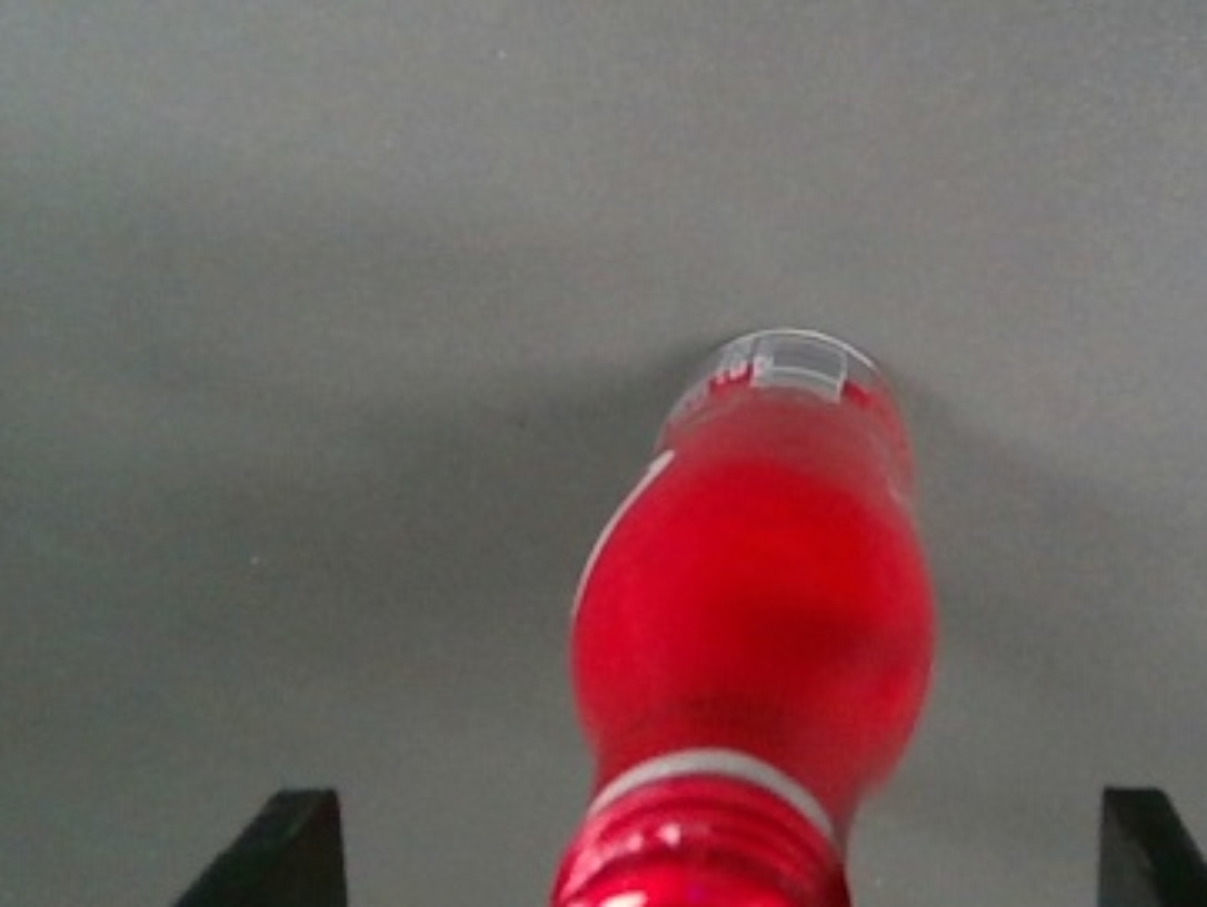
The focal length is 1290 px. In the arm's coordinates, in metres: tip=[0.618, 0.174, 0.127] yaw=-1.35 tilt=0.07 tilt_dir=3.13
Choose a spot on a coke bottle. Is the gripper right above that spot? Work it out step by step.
Coke bottle: at (745, 735)
Spot straight below the gripper: (708, 813)
Gap right in the picture: about 0.006 m
Gap up in the picture: about 0.020 m
Picture right, in the arm's axes = (cos(yaw), sin(yaw)) = (cos(-1.35), sin(-1.35)) = (0.219, -0.976)
Picture up, in the arm's axes = (-sin(yaw), cos(yaw)) = (0.976, 0.219)
Move = gap right * picture right + gap up * picture up = 0.006 * (0.219, -0.976) + 0.020 * (0.976, 0.219) = (0.021, -0.001) m
Target = tip + move = (0.618, 0.174) + (0.021, -0.001) = (0.639, 0.173) m
Length of the move = sqrt(0.021^2 + (-0.001)^2) = 0.021 m
Lined up (within 0.02 m)? 0.021 >= 0.02, so no
